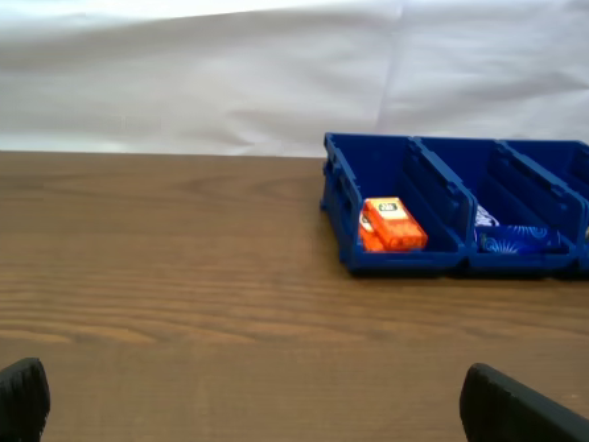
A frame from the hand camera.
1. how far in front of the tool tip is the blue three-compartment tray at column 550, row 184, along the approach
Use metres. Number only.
0.316
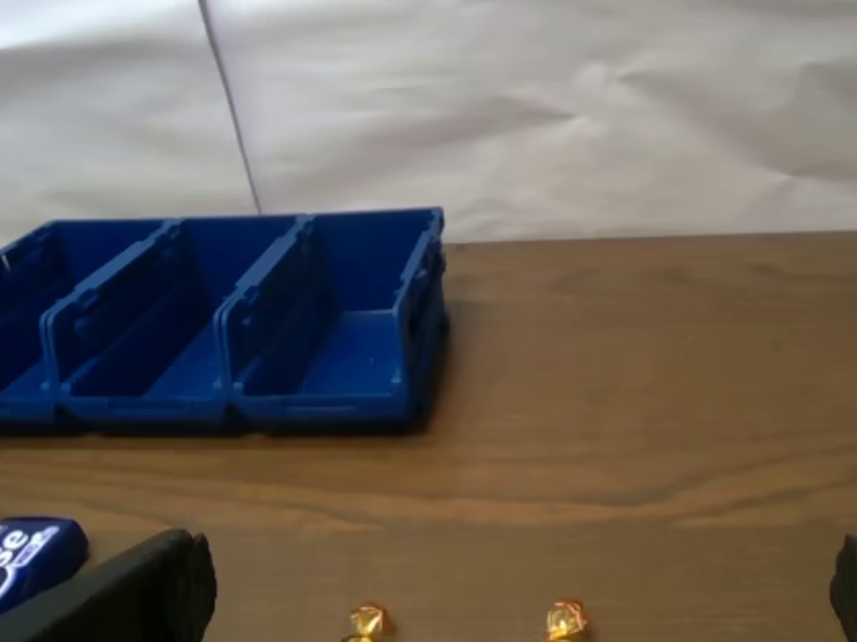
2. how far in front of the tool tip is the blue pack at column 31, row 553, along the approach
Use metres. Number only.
0.133
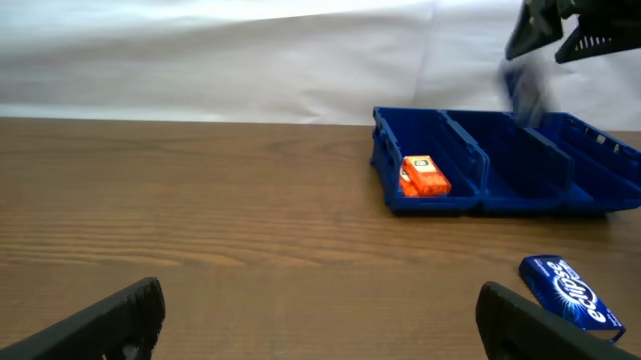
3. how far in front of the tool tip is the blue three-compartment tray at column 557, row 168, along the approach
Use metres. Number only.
0.288
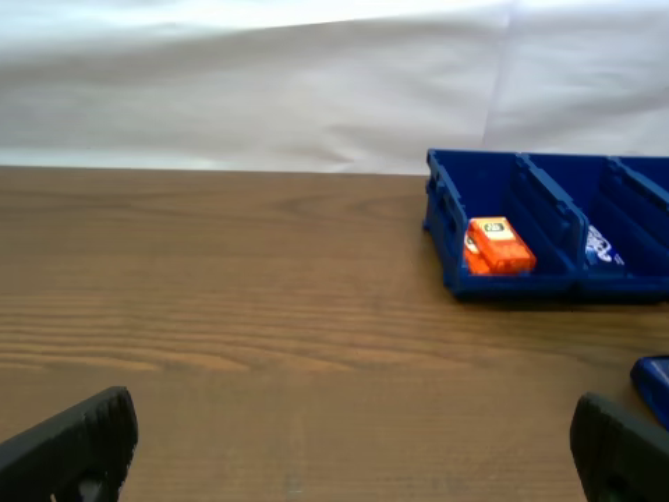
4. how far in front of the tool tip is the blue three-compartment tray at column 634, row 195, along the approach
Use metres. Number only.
0.356
